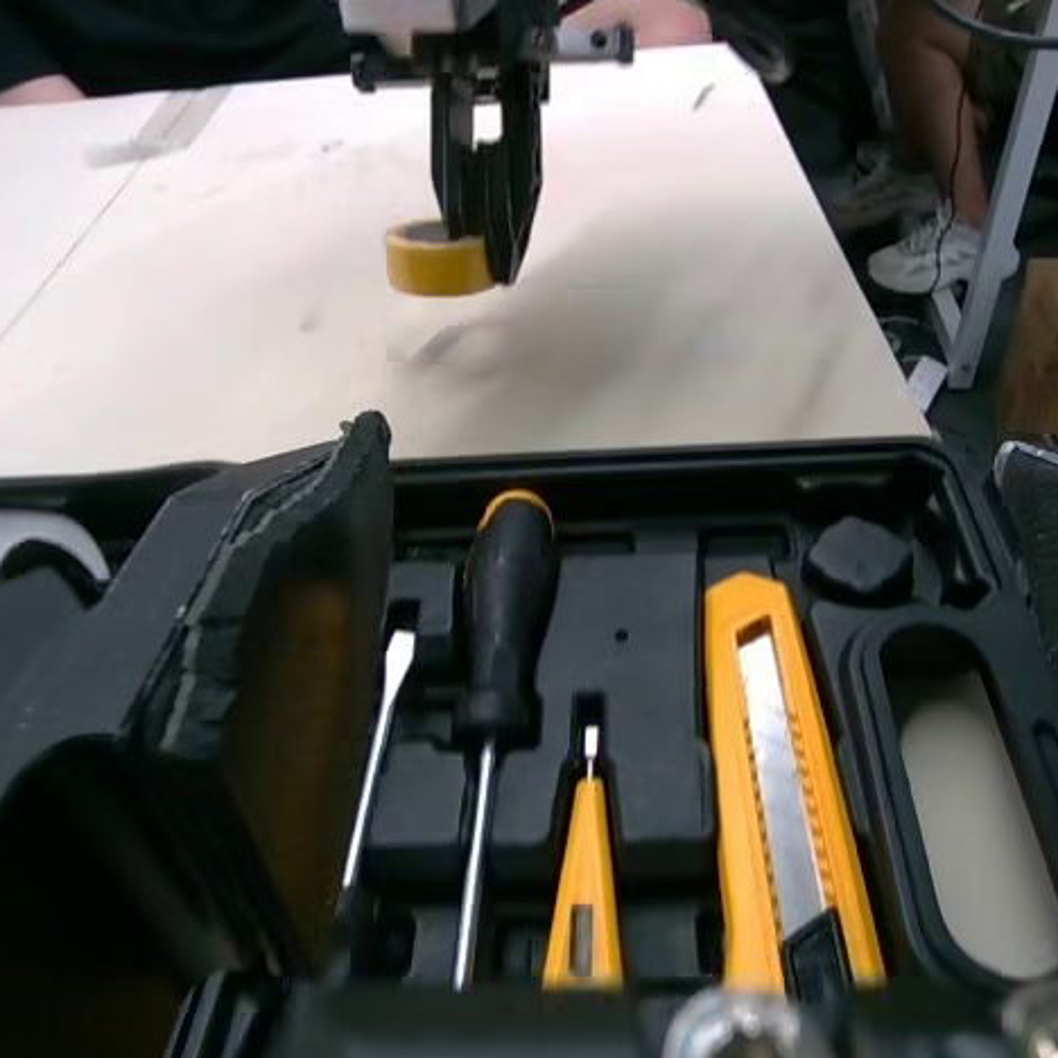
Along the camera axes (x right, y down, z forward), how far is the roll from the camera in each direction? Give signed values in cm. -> -7.1, -10.0, 31.3
